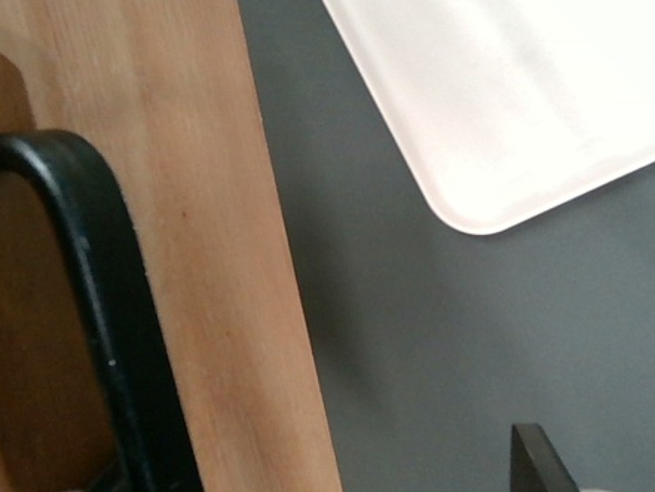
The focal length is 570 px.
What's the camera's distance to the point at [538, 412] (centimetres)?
Around 36 centimetres.
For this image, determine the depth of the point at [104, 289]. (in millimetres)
I'd estimate 107 millimetres.
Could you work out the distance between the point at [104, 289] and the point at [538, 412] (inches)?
Close to 13 inches.
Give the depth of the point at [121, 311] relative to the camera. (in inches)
Its depth is about 4 inches.
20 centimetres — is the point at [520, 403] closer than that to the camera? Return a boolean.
false
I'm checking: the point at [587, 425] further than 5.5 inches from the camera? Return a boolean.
true
